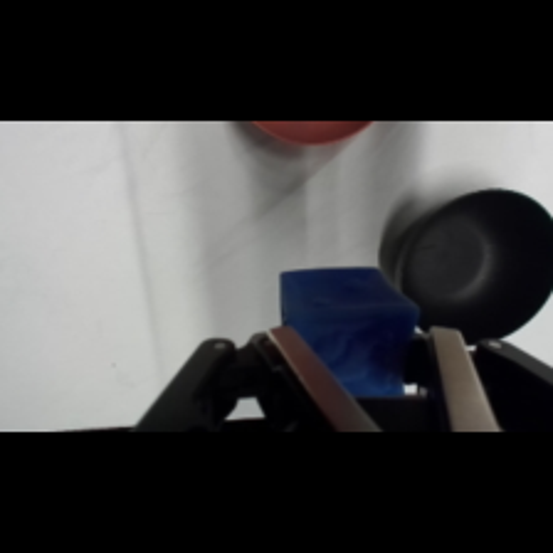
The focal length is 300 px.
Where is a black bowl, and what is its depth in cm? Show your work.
Position in the image: (480, 265)
Opposite edges: (443, 208), (520, 326)
Span in pixels = √((520 − 443)² + (326 − 208)²) = 141 px
Physical span ≈ 16.9 cm
Distance = focal length × physical span / span in pixels = 300 × 16.9 / 141 = 36.0 cm
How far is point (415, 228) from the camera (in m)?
0.321
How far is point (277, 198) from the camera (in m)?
0.355
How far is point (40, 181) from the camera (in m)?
0.339
